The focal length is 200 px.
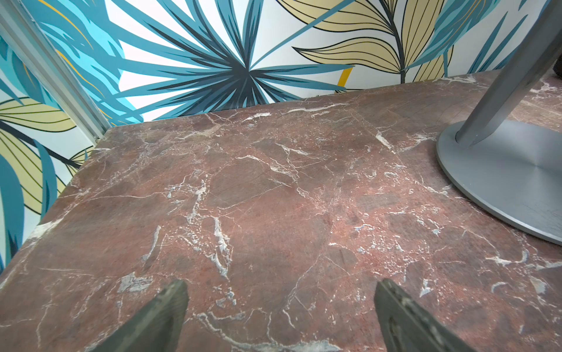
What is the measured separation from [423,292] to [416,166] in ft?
0.51

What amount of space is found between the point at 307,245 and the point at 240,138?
0.662ft

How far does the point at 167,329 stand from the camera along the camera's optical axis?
8.1cm

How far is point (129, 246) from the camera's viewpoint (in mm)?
211

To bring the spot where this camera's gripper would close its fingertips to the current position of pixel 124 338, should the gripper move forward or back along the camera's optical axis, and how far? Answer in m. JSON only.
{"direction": "back", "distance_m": 0.035}

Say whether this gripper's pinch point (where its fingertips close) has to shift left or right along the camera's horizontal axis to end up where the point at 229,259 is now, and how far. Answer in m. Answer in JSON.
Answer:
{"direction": "left", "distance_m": 0.051}

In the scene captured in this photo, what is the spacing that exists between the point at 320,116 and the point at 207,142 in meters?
0.20

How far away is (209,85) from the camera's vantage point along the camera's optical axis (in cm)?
39.4

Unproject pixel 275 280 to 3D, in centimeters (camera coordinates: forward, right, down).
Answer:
(18.0, -0.5, 9.0)

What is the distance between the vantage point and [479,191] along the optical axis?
21.5 centimetres

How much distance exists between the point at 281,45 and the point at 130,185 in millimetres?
335

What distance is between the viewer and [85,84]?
36.0cm

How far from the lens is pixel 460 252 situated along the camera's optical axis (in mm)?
186

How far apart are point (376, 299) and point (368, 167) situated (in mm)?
198

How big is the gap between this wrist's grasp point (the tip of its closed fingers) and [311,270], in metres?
0.10

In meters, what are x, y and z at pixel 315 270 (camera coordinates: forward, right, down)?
(0.183, 0.032, 0.083)

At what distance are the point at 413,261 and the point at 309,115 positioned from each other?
0.26m

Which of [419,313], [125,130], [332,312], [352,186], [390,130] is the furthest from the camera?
[125,130]

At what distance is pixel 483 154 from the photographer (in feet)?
0.82

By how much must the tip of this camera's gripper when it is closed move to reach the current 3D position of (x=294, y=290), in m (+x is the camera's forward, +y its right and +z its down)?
(0.078, 0.013, 0.044)

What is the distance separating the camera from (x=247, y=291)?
0.17m

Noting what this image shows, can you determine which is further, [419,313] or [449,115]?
[449,115]

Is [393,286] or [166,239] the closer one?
[393,286]

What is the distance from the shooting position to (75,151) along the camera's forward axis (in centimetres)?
36.5

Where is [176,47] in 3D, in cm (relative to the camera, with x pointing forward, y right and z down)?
(34.5, -18.4, -20.9)

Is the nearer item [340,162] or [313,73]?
[340,162]

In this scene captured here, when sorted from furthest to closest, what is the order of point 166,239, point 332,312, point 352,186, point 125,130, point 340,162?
point 125,130
point 340,162
point 352,186
point 166,239
point 332,312
